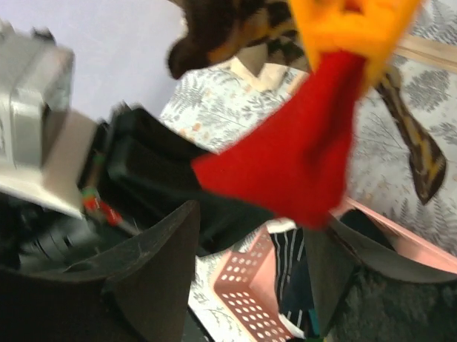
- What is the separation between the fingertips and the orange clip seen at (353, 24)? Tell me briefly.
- 10.5 cm in a straight line.
